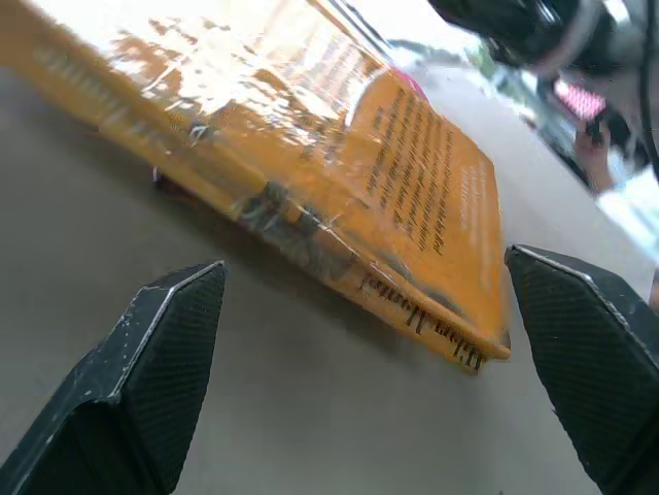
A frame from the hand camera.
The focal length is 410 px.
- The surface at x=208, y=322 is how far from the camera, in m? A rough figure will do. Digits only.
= 0.09
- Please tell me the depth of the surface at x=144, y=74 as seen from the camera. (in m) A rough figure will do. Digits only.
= 0.12
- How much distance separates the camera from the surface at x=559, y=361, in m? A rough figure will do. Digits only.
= 0.08
